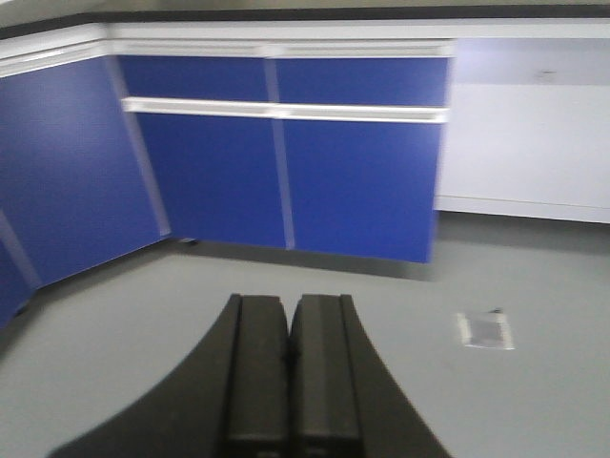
Question: Next, the distance between the blue cabinet doors at x=287, y=162 and pixel x=288, y=286. I need it in m.
Answer: 0.41

Question: Does pixel x=521, y=290 sit beyond the 3 m mark from the camera? True or false?
Answer: false

Question: nearer the camera? pixel x=107, y=426 or pixel x=317, y=224
Answer: pixel x=107, y=426

